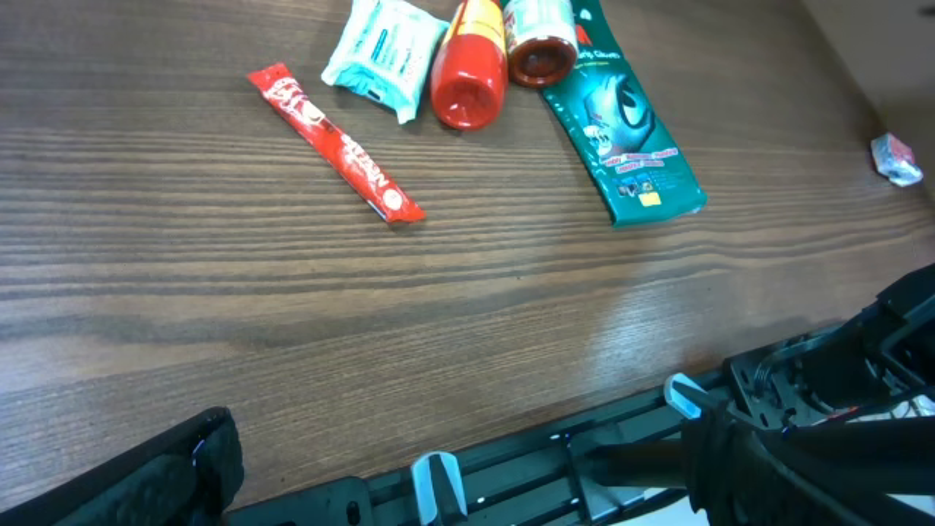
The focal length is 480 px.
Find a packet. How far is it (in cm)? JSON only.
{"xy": [382, 57], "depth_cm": 35.4}
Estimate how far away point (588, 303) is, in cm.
38.2
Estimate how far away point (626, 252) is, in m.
0.42
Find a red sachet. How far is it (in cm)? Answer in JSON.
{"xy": [342, 152], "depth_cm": 33.0}
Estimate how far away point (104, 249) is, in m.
0.26
